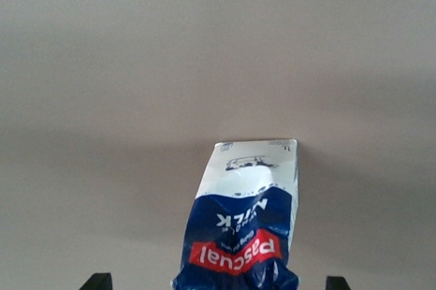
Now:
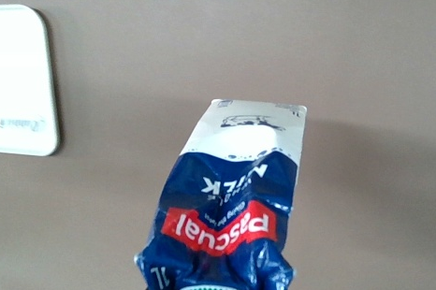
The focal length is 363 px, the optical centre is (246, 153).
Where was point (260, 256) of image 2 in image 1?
moved
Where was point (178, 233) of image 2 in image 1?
moved
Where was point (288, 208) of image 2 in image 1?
moved
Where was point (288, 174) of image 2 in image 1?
moved
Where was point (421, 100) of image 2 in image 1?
[316, 75]
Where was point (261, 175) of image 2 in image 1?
moved
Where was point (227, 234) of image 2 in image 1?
moved
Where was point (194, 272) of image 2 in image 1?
moved
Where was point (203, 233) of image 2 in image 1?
moved
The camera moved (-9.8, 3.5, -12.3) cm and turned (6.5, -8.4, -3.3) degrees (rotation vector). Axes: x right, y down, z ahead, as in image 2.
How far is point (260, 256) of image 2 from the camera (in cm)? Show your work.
In image 1: it moved, so can't triangulate
Estimated depth ≈ 12.7 cm
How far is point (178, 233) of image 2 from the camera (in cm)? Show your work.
In image 1: it moved, so can't triangulate
Estimated depth ≈ 13.5 cm
